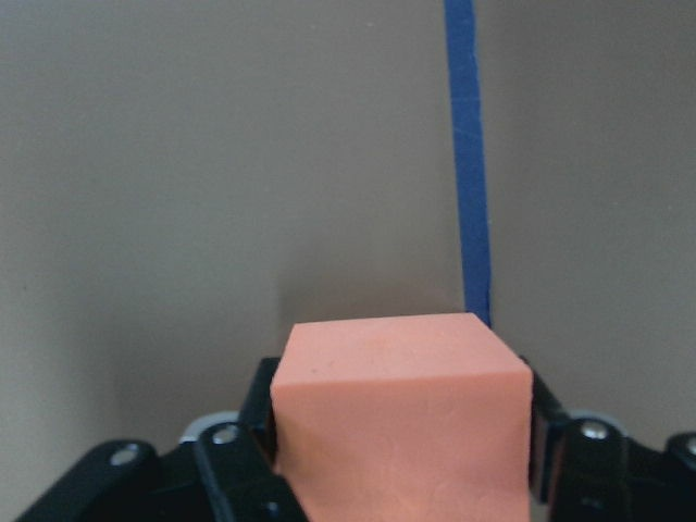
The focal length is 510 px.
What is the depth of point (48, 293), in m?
0.175
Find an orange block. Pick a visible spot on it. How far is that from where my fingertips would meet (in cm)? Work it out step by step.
Where the fingertips would meet: at (393, 383), depth ≈ 15.9 cm
Orange block: at (402, 412), depth ≈ 12.1 cm
Forward = object depth - fingertip depth = 12.1 - 15.9 = -3.8 cm
Right of the fingertips ≈ 0.0 cm
Down from the fingertips ≈ -0.2 cm
Straight-line distance = √(forward² + right² + down²) = √((-3.8)² + 0.0² + (-0.2)²) = 3.8 cm
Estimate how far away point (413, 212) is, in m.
0.172
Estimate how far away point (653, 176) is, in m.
0.171
